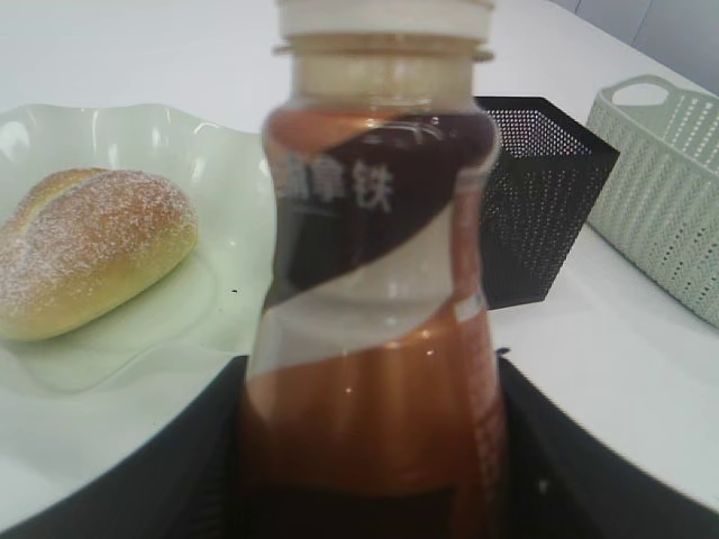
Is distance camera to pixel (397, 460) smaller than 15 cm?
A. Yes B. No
A

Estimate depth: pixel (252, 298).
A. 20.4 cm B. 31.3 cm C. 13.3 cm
B

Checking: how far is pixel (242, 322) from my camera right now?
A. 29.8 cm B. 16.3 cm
A

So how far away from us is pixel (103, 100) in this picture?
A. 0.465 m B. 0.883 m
A

